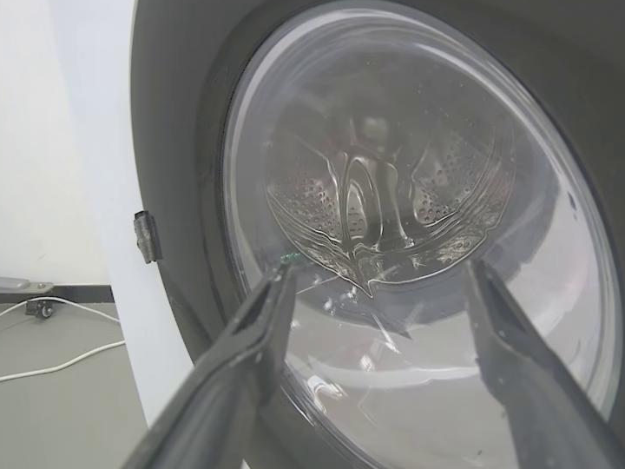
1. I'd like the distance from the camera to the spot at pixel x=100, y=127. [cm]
It's about 42.2cm away.
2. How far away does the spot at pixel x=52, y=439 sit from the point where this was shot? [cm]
The depth is 80.7cm.
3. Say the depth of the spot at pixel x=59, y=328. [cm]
Its depth is about 112.7cm.
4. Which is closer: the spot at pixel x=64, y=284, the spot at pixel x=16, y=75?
Going with the spot at pixel x=16, y=75.
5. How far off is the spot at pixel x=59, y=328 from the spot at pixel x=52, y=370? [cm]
roughly 16.9cm
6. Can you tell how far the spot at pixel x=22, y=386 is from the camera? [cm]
Estimated at 94.5cm.
